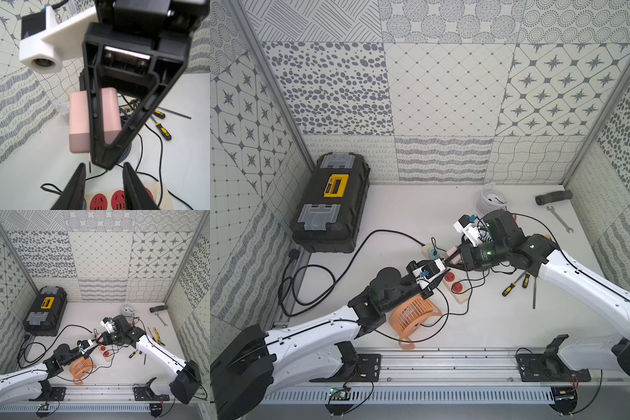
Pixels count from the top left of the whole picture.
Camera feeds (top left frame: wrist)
from the fingertips, is the pink plug at 78,118 under 20 mm away
(Y/N)
Answer:
N
